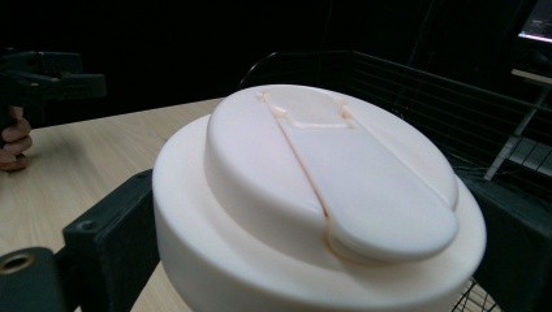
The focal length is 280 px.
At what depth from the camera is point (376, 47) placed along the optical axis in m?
1.499

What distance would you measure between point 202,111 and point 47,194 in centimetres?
29.7

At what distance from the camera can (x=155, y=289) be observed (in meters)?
0.233

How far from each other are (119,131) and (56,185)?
0.138 metres

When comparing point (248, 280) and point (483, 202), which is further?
point (483, 202)

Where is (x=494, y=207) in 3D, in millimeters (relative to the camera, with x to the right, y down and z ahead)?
(55, 13, 71)

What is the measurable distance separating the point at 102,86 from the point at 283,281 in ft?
1.113

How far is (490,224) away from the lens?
0.235 feet

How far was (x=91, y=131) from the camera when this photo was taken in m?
0.423

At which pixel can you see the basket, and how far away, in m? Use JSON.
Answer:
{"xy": [415, 98], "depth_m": 1.705}

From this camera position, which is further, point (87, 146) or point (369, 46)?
point (369, 46)

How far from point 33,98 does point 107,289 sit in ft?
0.970

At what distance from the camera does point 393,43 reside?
1441 millimetres

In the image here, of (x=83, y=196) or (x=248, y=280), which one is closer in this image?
(x=248, y=280)

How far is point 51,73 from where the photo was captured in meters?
0.348

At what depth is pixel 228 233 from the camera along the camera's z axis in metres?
0.059

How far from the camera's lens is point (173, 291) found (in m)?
0.233

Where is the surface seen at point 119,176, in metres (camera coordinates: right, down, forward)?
(-0.193, 0.025, 0.347)

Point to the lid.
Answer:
(326, 189)
